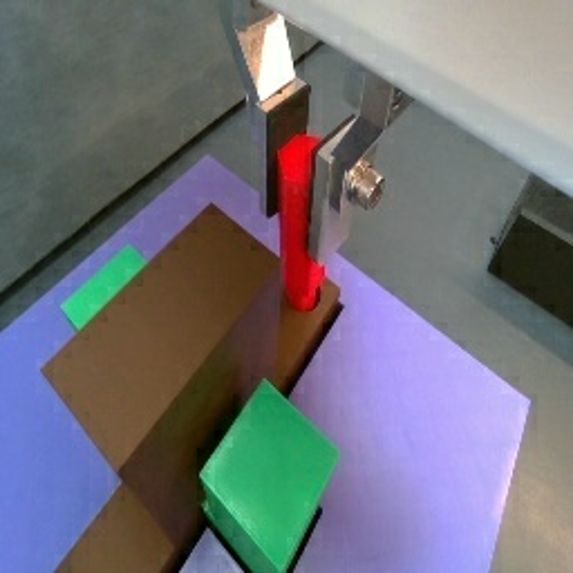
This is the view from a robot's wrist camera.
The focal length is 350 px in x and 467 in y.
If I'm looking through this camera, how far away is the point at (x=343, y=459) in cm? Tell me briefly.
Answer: Close to 15.6 centimeters.
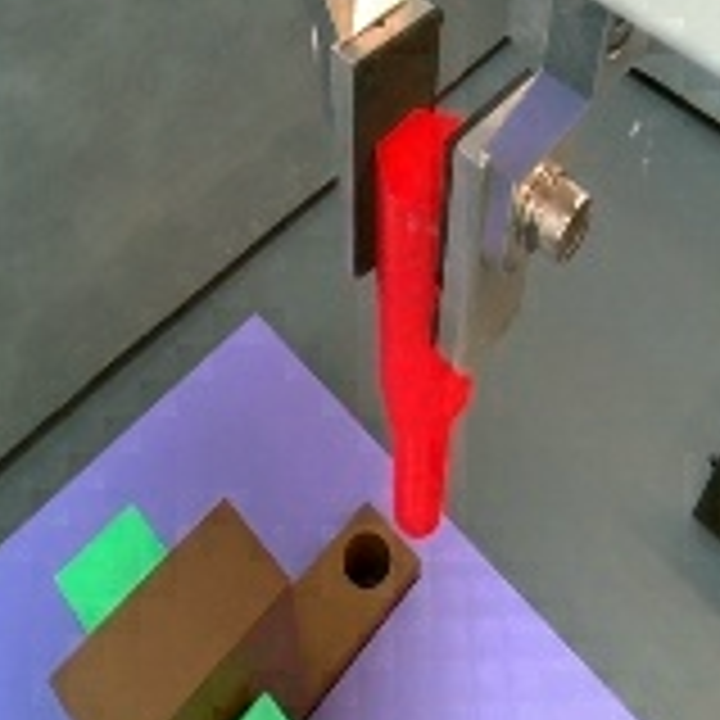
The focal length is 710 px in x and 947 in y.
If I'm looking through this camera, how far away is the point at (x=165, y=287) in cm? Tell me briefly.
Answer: Close to 41.7 centimeters.
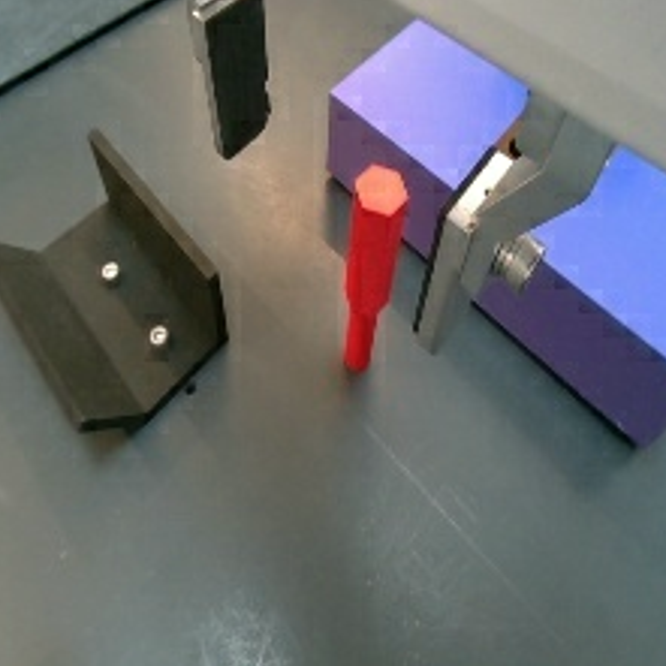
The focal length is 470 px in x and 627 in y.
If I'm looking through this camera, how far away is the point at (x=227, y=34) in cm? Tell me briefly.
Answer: Close to 14.9 centimeters.
